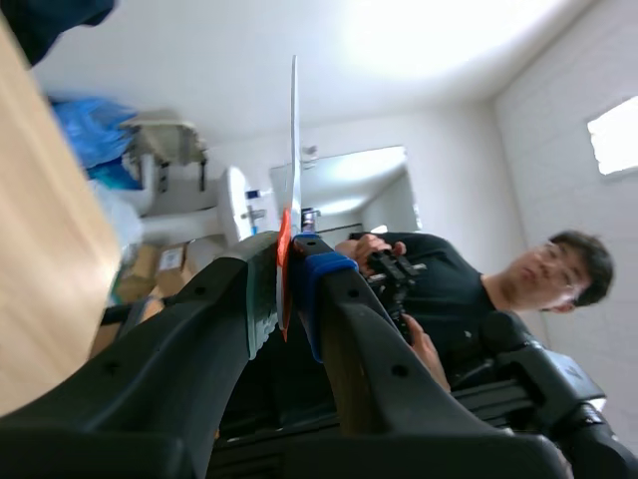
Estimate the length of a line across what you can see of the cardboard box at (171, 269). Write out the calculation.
Actual span: about 18.8 cm
Edges: (155, 275), (190, 264)
Apparent span = sqrt((190 - 155)^2 + (275 - 264)^2) = 37 px
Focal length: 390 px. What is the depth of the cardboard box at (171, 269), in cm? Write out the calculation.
Distance = focal length * actual span / apparent span = 390 * 18.8 / 37 = 198.2 cm
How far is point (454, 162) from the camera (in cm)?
231.8
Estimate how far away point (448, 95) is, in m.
2.155
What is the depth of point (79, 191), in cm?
49.3
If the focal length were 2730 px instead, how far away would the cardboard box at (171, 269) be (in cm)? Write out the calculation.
Distance = focal length * actual span / apparent span = 2730 * 18.8 / 37 = 1387.1 cm
